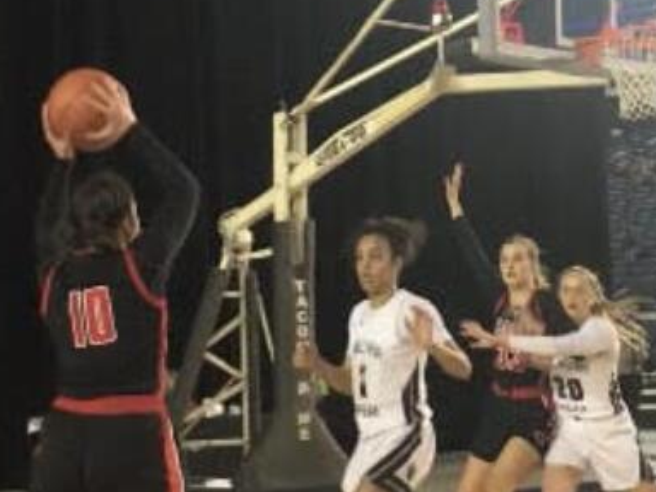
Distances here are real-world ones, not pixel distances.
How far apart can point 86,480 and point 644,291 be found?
25.9m

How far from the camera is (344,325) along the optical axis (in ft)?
63.0

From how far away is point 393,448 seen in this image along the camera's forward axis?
6.88 metres

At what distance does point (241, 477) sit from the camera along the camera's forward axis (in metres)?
12.3

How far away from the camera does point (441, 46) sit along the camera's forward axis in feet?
46.3

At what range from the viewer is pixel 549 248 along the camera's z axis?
21.8 metres

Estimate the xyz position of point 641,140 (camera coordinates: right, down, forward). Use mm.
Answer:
(5740, -1925, 33207)

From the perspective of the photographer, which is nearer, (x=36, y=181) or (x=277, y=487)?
(x=277, y=487)

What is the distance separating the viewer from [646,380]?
26555 mm

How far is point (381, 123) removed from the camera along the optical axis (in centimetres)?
1346

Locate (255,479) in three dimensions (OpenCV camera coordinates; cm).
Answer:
(-49, 157, 1233)

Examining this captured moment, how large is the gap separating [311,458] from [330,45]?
770 cm

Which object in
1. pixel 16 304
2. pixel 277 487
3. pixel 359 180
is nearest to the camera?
pixel 277 487

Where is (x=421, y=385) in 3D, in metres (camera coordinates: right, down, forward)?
(0.37, 0.56, 7.28)

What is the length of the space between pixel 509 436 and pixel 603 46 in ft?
20.7

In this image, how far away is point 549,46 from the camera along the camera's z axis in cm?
1507

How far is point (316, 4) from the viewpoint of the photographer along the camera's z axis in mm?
19450

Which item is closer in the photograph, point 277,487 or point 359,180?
point 277,487

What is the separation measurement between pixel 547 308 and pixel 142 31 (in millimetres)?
8844

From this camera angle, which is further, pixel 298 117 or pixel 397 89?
pixel 397 89

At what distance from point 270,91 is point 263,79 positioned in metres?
0.14

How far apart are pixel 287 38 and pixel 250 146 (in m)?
1.28

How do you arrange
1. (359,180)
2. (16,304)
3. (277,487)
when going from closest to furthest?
1. (277,487)
2. (16,304)
3. (359,180)
